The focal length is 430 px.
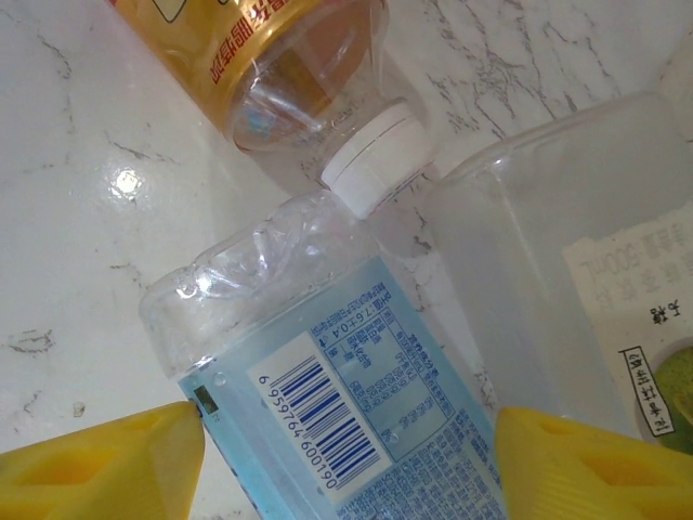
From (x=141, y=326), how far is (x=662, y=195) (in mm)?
151

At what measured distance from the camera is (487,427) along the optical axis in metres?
0.093

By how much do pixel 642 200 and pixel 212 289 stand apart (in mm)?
97

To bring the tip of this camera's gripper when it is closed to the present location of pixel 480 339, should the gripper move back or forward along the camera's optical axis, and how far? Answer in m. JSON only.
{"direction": "forward", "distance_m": 0.050}

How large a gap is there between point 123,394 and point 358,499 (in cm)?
9.3

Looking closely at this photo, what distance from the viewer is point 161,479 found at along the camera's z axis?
0.075 meters

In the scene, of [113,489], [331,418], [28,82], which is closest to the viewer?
[113,489]

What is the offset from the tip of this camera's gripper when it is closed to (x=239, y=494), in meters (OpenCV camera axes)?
(-0.035, 0.040, 0.045)

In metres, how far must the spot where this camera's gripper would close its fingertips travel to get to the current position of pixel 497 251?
0.052

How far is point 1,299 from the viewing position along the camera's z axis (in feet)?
0.455

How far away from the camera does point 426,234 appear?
0.149 meters

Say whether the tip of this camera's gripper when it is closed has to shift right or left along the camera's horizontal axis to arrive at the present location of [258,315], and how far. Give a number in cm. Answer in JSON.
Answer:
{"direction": "left", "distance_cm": 2.0}

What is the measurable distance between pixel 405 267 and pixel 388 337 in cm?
6.0

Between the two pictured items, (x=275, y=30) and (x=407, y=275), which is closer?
(x=275, y=30)

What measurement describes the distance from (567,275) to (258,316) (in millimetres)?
67

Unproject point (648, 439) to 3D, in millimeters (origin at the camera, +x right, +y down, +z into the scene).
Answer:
(63, 37, 89)

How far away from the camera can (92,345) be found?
0.139m

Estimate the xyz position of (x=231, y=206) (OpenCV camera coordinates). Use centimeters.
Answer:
(-3.9, -2.0, 14.5)

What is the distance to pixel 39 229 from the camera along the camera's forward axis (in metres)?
0.141

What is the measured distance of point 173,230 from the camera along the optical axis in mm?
144

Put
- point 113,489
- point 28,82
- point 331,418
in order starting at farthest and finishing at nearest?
point 28,82
point 331,418
point 113,489

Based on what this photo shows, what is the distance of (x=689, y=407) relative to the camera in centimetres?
8.9

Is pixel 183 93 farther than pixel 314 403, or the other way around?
pixel 183 93

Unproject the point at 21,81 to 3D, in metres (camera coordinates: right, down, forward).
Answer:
(-0.111, -0.062, 0.144)

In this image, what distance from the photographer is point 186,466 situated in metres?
0.086
